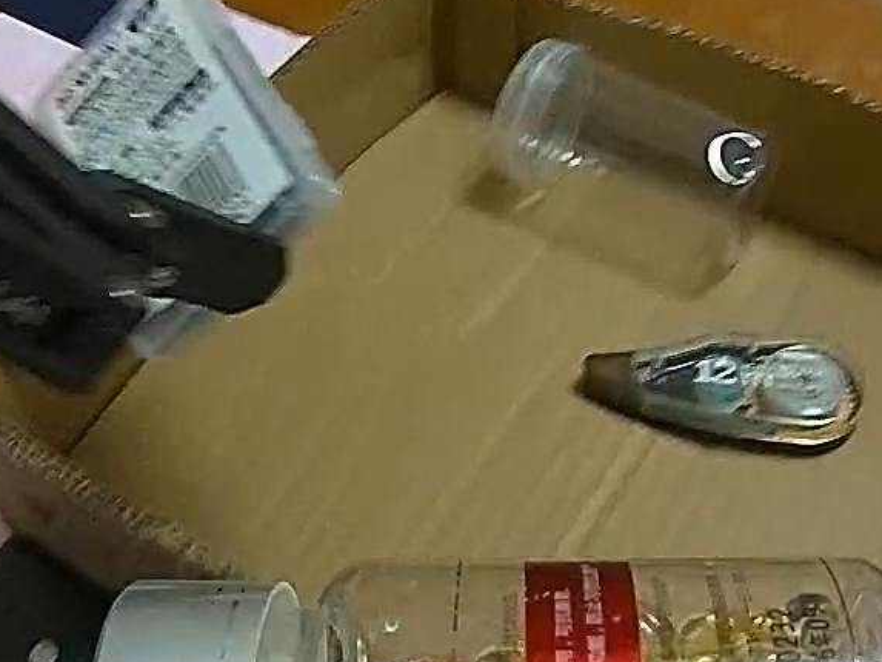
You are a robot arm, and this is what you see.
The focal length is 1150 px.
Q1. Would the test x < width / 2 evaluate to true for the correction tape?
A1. no

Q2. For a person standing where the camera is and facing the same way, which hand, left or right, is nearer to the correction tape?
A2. right

